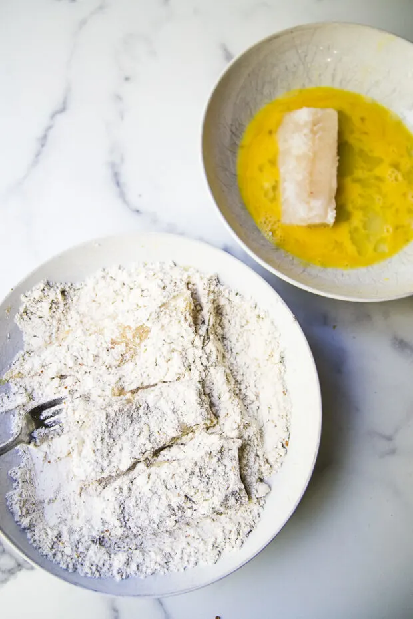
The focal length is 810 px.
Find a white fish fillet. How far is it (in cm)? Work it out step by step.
Pixel: (308, 166)
Opposite edges: (308, 224), (309, 108)
Span in the image = √((309 - 308)² + (224 - 108)²) = 116 px
Real span ≈ 8.0 cm
Distance from the camera = focal length · real span / span in the image = 810 · 8.0 / 116 = 55.9 cm
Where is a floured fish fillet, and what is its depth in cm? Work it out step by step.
Pixel: (128, 428)
Opposite edges: (46, 457), (206, 400)
Span in the image = √((206 - 46)² + (457 - 400)²) = 170 px
Real span ≈ 11.2 cm
Distance from the camera = focal length · real span / span in the image = 810 · 11.2 / 170 = 53.4 cm
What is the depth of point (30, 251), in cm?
61.2
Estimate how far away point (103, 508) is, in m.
0.539
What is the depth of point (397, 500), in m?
0.607
